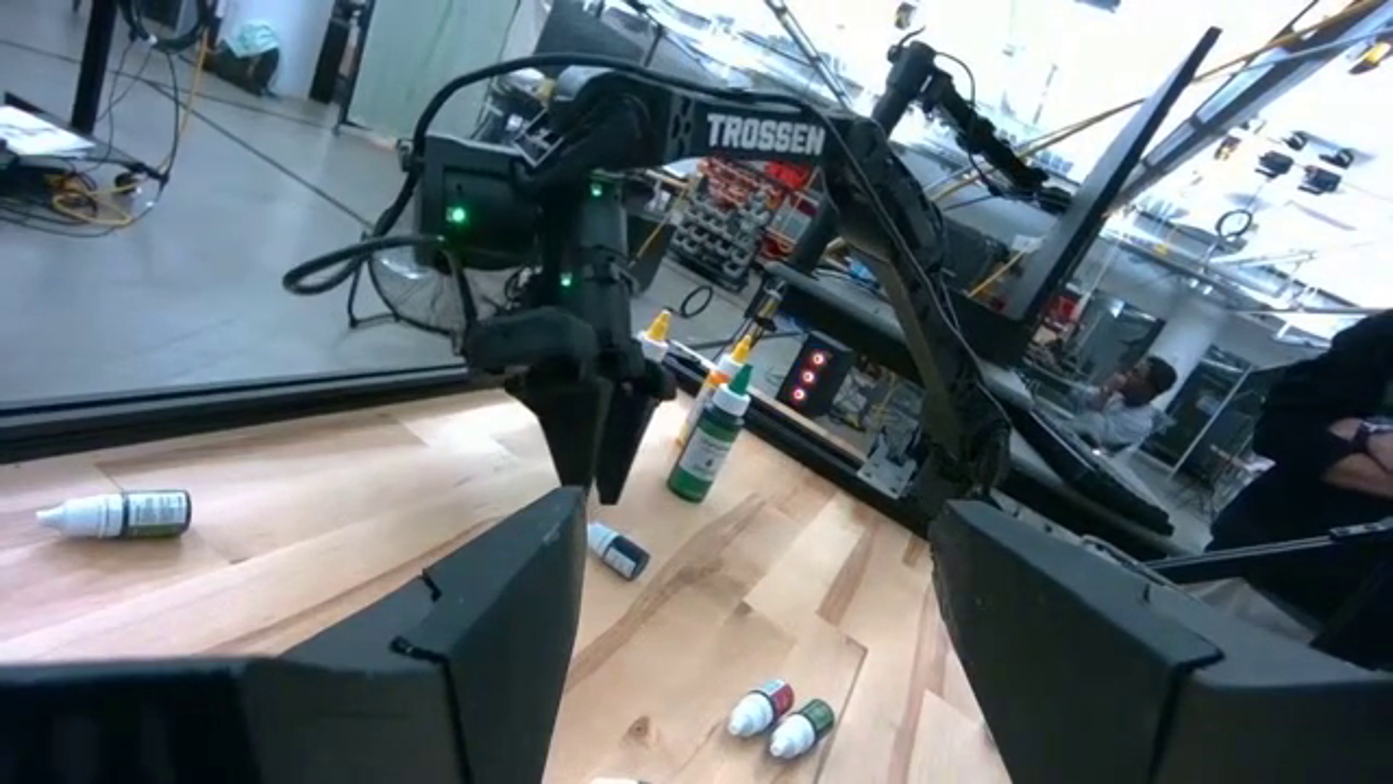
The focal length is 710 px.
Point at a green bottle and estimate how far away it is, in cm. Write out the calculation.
Pixel: (723, 414)
Edge pixels: (682, 497), (748, 365)
Apparent span = √((748 - 682)² + (497 - 365)²) = 148 px
Real span ≈ 12.4 cm
Depth = focal length · real span / apparent span = 710 · 12.4 / 148 = 59.5 cm
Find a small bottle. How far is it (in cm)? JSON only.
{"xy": [118, 515], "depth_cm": 29.7}
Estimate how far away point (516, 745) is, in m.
0.07
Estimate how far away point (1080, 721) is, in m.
0.07
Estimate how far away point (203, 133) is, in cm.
400.3
